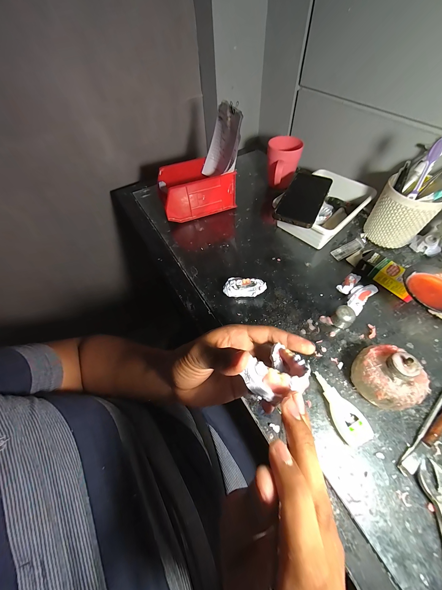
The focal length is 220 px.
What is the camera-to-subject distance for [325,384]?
29.2cm

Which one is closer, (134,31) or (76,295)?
(134,31)

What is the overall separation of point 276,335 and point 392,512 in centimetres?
22.5

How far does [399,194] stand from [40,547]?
1.931 feet

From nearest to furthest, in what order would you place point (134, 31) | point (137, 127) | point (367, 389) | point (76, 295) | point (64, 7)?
point (367, 389)
point (64, 7)
point (134, 31)
point (137, 127)
point (76, 295)

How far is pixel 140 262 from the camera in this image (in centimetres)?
84.1

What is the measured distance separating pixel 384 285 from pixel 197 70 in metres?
0.68

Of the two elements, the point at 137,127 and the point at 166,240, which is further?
the point at 137,127

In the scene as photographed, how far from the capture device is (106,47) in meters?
0.41

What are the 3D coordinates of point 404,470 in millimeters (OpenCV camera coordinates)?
(211, 199, 248)

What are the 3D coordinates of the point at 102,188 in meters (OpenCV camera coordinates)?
(-0.347, -0.318, 0.639)

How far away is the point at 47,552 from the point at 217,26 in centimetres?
82.1

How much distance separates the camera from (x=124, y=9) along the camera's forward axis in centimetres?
34.7

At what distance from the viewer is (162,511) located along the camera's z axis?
244mm

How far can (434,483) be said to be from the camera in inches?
9.47

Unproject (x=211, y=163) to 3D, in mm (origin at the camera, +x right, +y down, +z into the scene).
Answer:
(-21, -304, 489)

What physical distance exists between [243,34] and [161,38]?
191mm

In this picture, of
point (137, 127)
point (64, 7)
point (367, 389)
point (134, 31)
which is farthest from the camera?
point (137, 127)

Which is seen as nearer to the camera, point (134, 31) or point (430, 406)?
point (430, 406)

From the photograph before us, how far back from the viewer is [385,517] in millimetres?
234

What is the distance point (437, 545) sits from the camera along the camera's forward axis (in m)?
0.22

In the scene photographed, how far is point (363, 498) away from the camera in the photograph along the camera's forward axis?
24.3cm

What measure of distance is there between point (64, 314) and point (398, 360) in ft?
3.13
